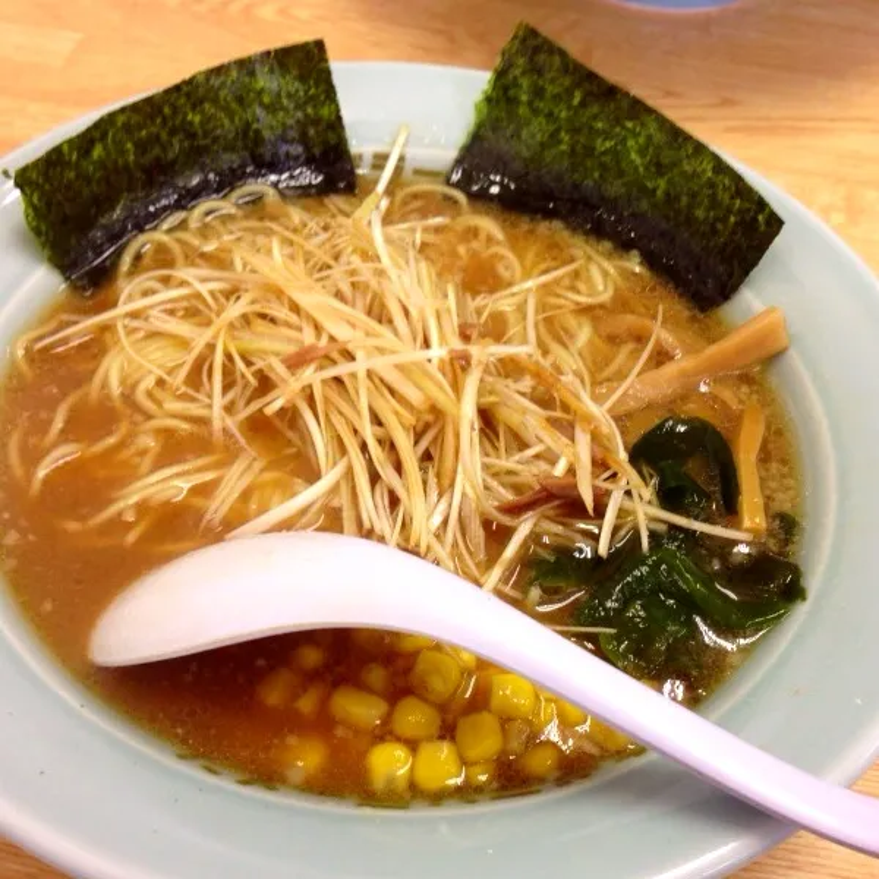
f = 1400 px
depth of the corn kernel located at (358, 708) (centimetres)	26
